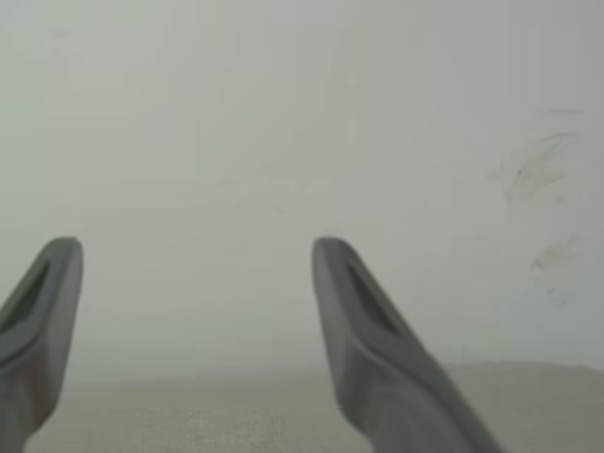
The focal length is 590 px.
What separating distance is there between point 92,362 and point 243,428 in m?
0.293

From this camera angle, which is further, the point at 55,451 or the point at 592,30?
the point at 592,30

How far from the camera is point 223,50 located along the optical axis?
0.533 metres

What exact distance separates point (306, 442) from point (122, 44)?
1.246 feet

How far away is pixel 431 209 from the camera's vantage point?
0.597 meters

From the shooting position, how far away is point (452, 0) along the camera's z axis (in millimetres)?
538

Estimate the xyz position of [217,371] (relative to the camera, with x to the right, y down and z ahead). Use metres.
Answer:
(-0.093, 0.160, 0.638)

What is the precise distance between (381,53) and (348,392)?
49.6 centimetres

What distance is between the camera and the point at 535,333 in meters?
0.646

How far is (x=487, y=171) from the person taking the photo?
58.9cm

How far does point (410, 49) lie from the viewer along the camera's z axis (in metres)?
0.548

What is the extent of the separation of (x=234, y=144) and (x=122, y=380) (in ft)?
0.975

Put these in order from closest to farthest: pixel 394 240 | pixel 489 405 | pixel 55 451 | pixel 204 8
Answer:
pixel 55 451, pixel 489 405, pixel 204 8, pixel 394 240

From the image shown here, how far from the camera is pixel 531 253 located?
2.031 feet

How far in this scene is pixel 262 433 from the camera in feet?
1.315

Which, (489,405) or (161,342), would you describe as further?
(161,342)

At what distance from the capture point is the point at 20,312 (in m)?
0.083

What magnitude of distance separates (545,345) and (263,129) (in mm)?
367

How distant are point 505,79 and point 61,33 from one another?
41.0cm

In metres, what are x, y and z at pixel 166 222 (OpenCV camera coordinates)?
(-0.138, -0.004, 0.580)

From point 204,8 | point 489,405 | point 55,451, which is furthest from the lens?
point 204,8

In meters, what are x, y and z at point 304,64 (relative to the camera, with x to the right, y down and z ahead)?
(0.001, -0.149, 0.544)
